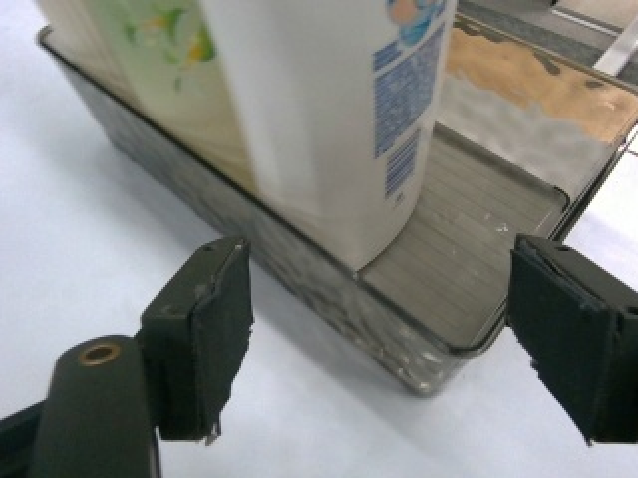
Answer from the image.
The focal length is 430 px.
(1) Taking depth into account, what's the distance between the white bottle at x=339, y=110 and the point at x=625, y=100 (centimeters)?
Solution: 15.2
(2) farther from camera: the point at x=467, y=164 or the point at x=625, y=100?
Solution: point at x=467, y=164
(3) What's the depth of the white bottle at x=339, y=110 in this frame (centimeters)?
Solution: 13.1
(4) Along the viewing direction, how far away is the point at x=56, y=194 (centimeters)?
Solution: 27.3
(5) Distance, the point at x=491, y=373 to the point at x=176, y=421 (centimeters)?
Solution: 16.7
